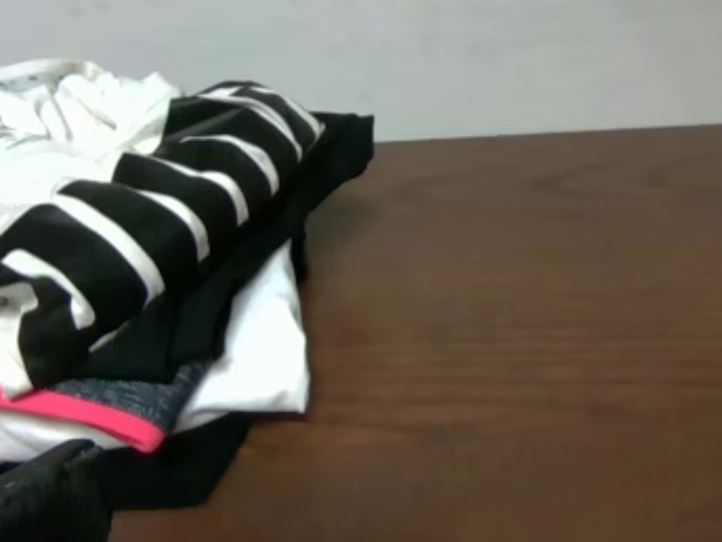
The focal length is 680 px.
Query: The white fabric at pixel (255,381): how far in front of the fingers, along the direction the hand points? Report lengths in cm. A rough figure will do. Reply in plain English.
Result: In the pointing direction, the distance still to close between the jaws and the white fabric at pixel (255,381) is 17cm.
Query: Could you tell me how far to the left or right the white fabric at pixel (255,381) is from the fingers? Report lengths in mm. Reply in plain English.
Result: The lateral move that lines the hand up with the white fabric at pixel (255,381) is 80mm to the left.
